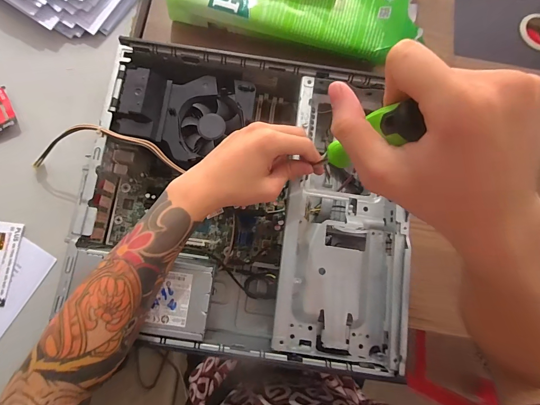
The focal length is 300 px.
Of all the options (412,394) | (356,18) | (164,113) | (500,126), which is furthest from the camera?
(412,394)

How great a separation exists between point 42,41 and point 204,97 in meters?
0.292

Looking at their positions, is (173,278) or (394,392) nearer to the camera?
(173,278)

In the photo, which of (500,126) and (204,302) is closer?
(500,126)

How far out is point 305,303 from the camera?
0.350 metres

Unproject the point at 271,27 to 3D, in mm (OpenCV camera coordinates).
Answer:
(-1, -252, 420)

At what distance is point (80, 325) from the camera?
236mm

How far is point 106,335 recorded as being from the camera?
244mm

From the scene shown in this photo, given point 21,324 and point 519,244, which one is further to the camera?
point 21,324

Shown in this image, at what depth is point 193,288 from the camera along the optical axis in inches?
12.25

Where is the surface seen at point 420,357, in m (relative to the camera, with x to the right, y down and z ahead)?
(0.480, 0.502, 1.064)

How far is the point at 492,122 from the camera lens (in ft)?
0.481

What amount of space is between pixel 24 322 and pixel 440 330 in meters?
0.541

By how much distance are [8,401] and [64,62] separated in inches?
16.98

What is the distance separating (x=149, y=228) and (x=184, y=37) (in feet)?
1.166

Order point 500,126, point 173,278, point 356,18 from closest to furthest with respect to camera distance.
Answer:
point 500,126 → point 173,278 → point 356,18

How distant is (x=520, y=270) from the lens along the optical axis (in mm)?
197

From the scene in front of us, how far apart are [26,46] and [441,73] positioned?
0.555m

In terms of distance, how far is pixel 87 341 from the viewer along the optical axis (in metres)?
0.236

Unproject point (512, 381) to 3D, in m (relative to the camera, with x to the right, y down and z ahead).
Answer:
(0.221, 0.165, 0.313)

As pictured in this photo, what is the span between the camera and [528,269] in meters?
0.199

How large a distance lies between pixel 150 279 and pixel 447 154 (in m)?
0.241

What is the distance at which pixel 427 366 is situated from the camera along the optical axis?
105.1cm
